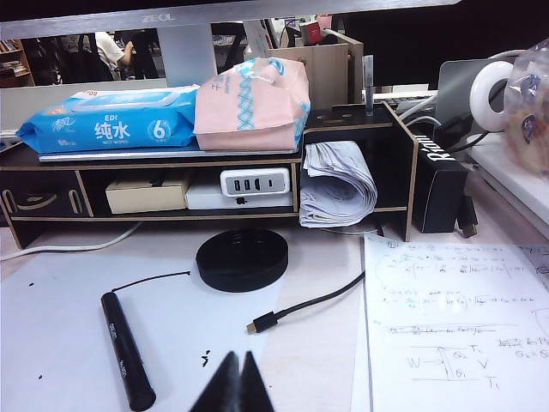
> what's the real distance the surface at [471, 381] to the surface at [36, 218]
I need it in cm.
Looks like 47.6cm.
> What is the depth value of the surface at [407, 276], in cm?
Approximately 39.1cm.
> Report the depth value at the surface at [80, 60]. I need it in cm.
Roughly 312.9cm from the viewpoint.
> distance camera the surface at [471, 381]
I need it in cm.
Maybe 27.8cm.
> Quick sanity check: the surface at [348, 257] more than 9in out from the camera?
yes
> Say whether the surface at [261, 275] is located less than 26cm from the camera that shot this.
no
